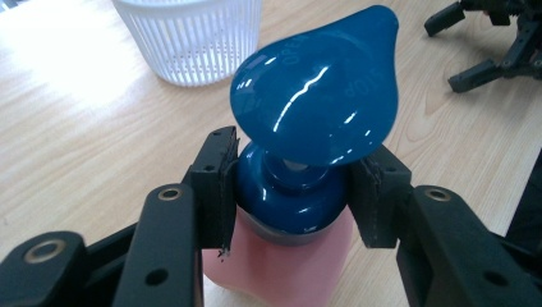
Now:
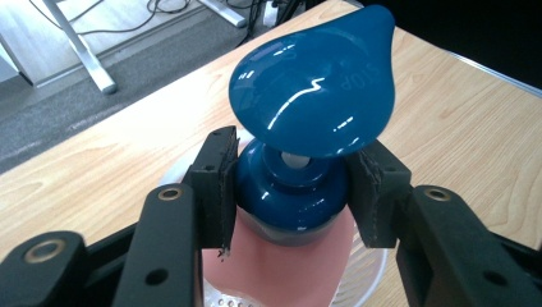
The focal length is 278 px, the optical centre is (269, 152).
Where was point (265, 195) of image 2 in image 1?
moved
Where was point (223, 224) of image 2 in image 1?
on the gripper
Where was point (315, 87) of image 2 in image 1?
moved
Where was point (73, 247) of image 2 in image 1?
on the gripper
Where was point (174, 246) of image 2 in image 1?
on the gripper
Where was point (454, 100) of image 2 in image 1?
out of view
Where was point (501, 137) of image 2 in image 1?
out of view
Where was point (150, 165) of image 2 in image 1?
[106, 12]
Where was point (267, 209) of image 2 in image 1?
on the gripper
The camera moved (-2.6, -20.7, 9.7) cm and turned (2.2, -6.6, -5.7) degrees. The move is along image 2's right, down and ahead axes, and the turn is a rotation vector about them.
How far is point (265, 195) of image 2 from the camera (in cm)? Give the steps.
Match in image 1: it moved, so can't triangulate
Depth ≈ 7.5 cm
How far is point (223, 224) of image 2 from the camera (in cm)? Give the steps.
Match in image 1: it moves with the camera, so can't triangulate
Depth ≈ 8.0 cm
